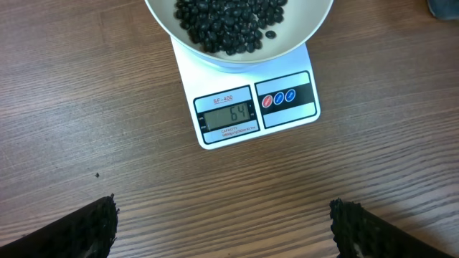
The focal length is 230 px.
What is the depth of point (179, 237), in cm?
28.3
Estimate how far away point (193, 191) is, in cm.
28.5
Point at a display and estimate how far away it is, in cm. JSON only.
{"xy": [222, 117], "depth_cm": 27.0}
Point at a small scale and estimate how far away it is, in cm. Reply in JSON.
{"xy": [251, 103], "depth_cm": 27.2}
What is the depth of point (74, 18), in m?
0.276
